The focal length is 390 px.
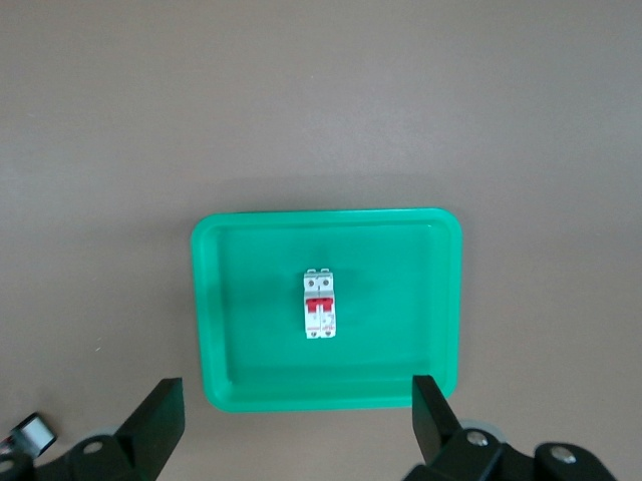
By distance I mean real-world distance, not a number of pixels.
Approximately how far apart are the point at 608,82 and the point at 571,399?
42.5 cm

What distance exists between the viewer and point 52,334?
51.8 cm

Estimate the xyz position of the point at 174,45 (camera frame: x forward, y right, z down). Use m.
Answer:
(0.459, -0.178, -0.235)

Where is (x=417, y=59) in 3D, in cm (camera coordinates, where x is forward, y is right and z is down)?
(46.6, 11.4, -22.0)

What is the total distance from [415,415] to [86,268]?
19.68 inches

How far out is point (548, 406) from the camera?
545mm

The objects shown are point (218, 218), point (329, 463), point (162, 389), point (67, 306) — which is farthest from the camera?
point (329, 463)

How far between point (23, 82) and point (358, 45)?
1.332ft

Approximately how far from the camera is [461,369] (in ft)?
1.751

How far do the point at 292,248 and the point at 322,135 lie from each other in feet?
0.480

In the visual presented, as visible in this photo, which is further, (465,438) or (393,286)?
(393,286)

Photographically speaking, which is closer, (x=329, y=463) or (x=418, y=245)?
(x=418, y=245)

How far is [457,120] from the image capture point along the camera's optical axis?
0.478m

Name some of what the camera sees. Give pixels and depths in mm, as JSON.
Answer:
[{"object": "circuit breaker", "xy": [318, 306], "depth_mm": 447}]

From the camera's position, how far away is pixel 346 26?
458 mm

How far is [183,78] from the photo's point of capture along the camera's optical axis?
0.466 meters

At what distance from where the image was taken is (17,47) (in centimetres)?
45.8

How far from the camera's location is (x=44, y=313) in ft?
1.682
